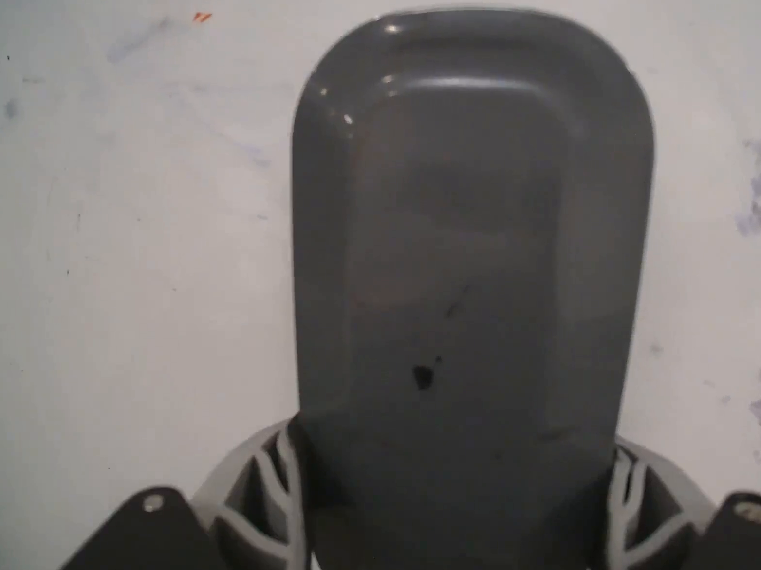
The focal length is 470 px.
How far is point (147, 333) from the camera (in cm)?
13.2
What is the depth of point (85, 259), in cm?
12.8
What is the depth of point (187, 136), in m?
0.107
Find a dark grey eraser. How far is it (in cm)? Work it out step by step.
Location: (469, 316)
Edges: (295, 325), (632, 331)
Size in the image = sqrt((632 - 295)^2 + (331 - 325)^2) = 337 px
Physical size ≈ 5.9 cm
Distance from the camera = focal length * physical size / size in the image = 470 * 5.9 / 337 = 8.2 cm
